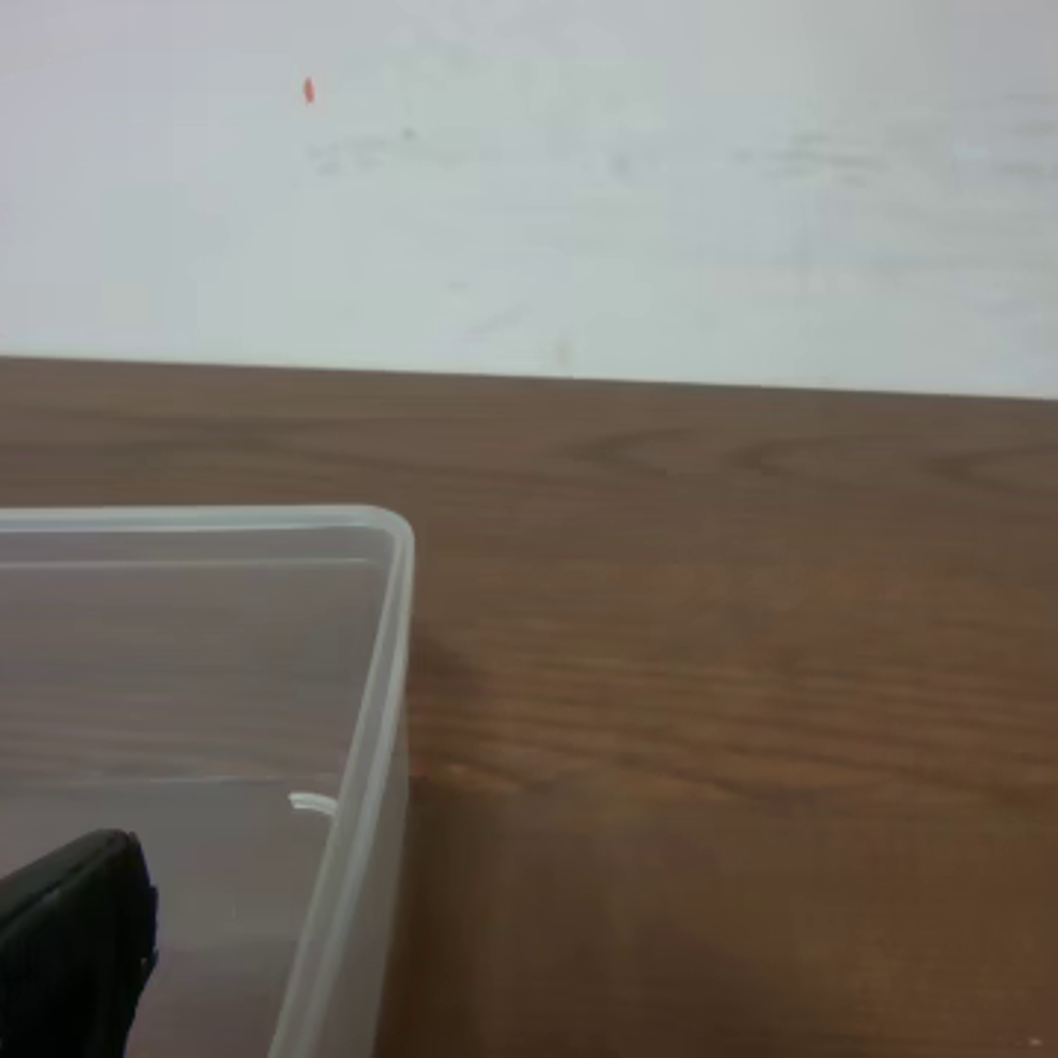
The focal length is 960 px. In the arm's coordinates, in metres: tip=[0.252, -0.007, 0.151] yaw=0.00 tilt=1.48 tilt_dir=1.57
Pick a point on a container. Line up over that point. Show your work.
Container: at (24, 677)
Where the gripper would land: below the picture
Error right in the picture ≈ -0.234 m
Error up in the picture ≈ 0.209 m
Picture right, in the arm's axes = (cos(yaw), sin(yaw)) = (cos(0.00), sin(0.00)) = (1.000, 0.000)
Picture up, in the arm's axes = (-sin(yaw), cos(yaw)) = (0.000, 1.000)
Move = error right * picture right + error up * picture up = -0.234 * (1.000, 0.000) + 0.209 * (0.000, 1.000) = (-0.234, 0.209) m
Goal = tip + move = (0.252, -0.007) + (-0.234, 0.209) = (0.018, 0.202) m
Distance to move = sqrt((-0.234)^2 + 0.209^2) = 0.314 m
Lined up before moving (within 0.02 m)? 0.314 >= 0.02, so no
